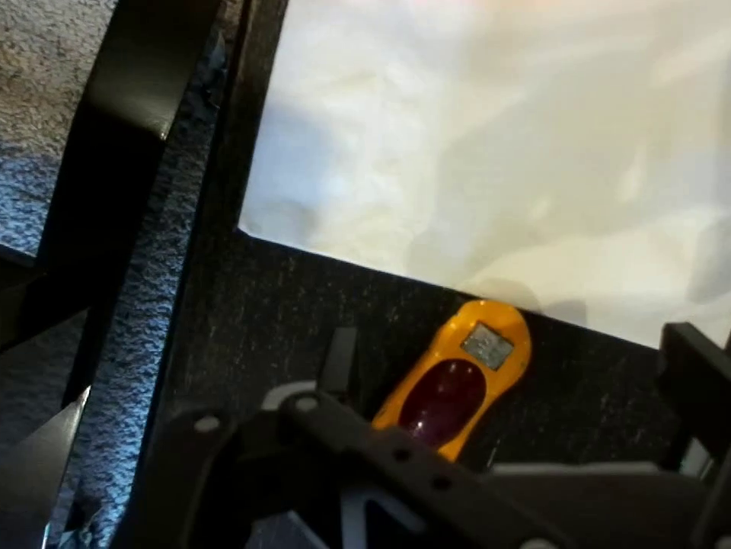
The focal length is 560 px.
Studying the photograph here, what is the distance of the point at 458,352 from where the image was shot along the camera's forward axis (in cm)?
17.4

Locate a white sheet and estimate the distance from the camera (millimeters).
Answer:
(525, 152), 172 millimeters

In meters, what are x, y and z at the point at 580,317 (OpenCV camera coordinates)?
(0.072, 0.014, 0.183)

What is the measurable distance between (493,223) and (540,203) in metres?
0.016

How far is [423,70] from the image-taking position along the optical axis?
0.168 m

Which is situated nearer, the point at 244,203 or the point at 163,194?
the point at 244,203

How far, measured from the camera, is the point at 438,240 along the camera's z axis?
179mm

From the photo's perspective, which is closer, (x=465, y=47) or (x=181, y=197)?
(x=465, y=47)

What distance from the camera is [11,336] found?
381 millimetres

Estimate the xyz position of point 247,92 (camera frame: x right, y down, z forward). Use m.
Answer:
(-0.035, -0.055, 0.173)

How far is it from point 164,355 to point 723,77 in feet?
0.656

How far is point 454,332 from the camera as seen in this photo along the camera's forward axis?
175mm

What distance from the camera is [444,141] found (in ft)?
0.564

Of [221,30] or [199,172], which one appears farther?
[199,172]

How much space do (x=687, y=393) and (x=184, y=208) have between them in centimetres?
54.9

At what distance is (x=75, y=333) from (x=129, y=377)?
8.03 inches

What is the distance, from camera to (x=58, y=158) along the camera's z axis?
60.2 centimetres

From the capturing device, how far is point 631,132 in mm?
169
